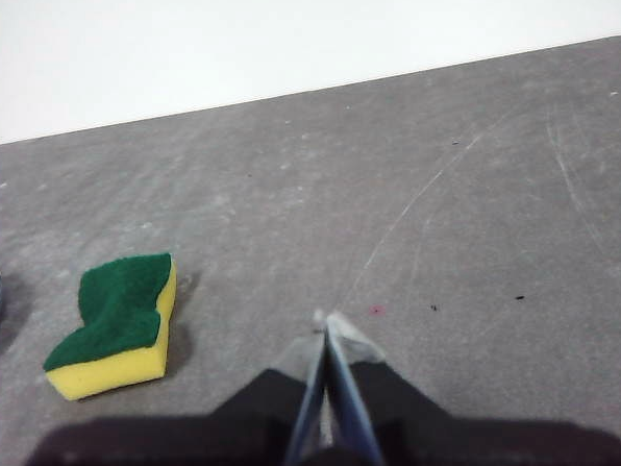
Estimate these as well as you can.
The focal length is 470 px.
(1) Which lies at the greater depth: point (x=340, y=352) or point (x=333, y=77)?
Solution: I'd go with point (x=333, y=77).
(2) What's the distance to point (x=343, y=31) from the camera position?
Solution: Maybe 709 millimeters.
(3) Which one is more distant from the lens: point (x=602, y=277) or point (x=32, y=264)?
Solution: That would be point (x=32, y=264).
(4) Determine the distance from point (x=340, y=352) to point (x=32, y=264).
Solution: roughly 442 millimeters
